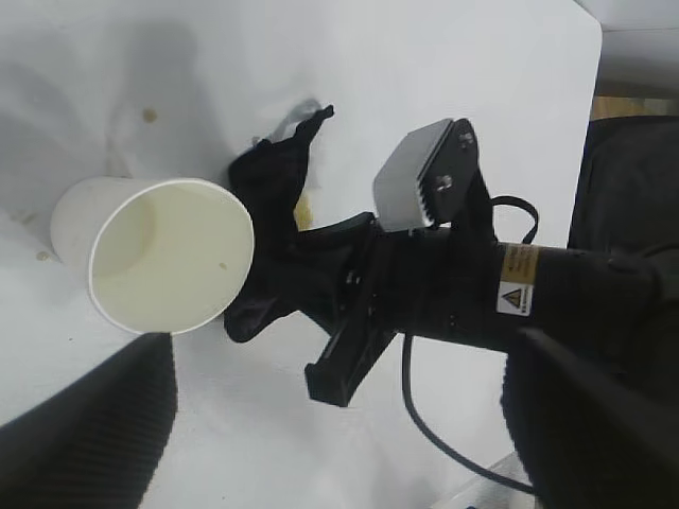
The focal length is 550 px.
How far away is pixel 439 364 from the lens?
0.55 metres

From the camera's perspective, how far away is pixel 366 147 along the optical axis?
40.8cm

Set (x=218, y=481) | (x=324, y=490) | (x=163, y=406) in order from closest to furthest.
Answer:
(x=163, y=406), (x=218, y=481), (x=324, y=490)

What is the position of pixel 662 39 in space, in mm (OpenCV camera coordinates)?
(389, -245, 678)

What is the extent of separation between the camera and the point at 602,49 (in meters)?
0.74

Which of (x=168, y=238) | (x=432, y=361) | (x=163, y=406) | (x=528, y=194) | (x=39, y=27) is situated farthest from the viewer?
(x=528, y=194)

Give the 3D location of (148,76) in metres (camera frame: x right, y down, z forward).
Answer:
(-0.100, -0.082, 0.278)

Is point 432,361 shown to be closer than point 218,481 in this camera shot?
No

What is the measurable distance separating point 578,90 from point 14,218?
0.62 meters

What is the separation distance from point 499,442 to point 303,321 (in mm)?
428

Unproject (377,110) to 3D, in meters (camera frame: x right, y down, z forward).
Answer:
(0.023, -0.095, 0.408)

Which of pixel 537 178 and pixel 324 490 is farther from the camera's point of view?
pixel 537 178

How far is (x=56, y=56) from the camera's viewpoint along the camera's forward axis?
24.7cm

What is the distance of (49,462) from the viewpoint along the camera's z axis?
0.07 m

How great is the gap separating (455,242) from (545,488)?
14.8 centimetres

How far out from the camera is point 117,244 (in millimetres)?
279

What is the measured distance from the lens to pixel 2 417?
0.26 meters

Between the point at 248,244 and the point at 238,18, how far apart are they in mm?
141

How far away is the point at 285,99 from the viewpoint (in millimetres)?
344

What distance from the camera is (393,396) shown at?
501 mm

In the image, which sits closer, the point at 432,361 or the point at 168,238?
the point at 168,238

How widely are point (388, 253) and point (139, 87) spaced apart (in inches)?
5.95

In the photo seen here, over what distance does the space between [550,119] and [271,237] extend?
434mm
